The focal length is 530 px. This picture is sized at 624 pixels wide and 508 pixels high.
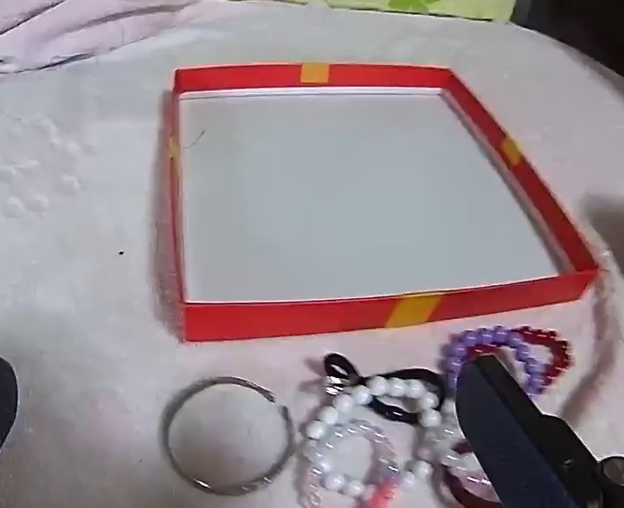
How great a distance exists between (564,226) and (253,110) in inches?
10.47

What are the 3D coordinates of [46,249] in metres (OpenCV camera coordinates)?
(-0.167, -0.001, 0.307)

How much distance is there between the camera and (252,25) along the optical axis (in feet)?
2.00

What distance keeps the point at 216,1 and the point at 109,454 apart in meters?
0.60

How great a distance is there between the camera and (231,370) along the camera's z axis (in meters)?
0.27

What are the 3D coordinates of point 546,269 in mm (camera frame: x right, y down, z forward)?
(163, 13, 344)

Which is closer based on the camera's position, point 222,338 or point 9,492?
point 9,492

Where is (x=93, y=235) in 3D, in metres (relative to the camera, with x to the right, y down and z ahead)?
(-0.142, -0.011, 0.325)

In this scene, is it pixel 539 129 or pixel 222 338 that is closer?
pixel 222 338

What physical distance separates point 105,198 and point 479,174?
286 mm

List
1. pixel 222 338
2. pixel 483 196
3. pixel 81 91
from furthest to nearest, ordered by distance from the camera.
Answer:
pixel 81 91, pixel 483 196, pixel 222 338

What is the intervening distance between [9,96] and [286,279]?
346 millimetres

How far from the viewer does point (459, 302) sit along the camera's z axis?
292mm

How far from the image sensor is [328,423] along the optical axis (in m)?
0.25

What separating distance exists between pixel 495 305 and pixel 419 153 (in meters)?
0.16

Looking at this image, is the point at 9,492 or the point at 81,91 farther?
the point at 81,91

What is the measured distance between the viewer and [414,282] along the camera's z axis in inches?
12.63

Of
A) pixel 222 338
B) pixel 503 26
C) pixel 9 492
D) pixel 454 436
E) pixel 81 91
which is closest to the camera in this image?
pixel 9 492

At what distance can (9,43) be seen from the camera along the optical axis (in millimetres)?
499

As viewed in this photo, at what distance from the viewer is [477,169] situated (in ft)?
1.35

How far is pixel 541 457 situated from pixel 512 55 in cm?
68.3

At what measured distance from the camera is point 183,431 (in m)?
0.24

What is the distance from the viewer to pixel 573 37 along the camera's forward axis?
3.594 feet
